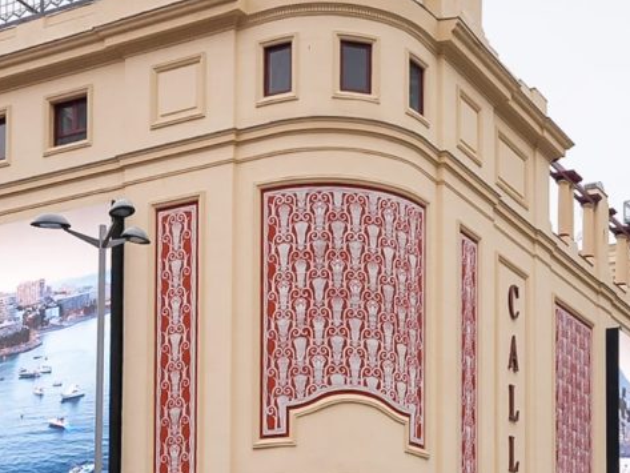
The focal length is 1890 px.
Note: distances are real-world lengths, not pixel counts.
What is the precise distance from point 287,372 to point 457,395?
4753 mm

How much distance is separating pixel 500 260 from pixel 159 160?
923cm

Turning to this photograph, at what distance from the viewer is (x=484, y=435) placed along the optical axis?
43347 mm

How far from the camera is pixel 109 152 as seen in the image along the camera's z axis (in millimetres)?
41960

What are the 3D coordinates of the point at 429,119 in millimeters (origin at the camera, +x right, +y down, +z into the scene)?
(2513, -2571, 41634)

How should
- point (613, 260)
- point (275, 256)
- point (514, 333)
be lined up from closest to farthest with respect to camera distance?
point (275, 256)
point (514, 333)
point (613, 260)

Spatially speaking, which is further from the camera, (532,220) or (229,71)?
(532,220)

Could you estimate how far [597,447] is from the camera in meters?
53.3

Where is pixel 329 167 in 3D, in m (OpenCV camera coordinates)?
(0.30, -1.43, 39.08)

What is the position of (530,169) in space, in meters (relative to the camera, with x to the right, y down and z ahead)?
(5.54, -1.71, 48.71)

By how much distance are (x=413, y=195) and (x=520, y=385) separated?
26.7 ft

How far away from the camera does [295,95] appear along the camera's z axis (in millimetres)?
39393

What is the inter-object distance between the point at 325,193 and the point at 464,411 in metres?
6.44

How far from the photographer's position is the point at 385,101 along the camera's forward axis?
130 ft

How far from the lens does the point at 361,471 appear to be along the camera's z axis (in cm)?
3796

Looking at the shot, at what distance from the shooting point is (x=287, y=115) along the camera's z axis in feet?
129

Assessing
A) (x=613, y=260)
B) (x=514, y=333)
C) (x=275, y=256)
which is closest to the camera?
(x=275, y=256)

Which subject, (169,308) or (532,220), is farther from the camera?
(532,220)

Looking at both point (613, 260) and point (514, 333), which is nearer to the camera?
point (514, 333)

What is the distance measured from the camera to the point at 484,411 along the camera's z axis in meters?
43.5

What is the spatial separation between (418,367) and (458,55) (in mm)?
7457

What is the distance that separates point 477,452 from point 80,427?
9057mm

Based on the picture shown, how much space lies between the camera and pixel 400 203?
3978cm
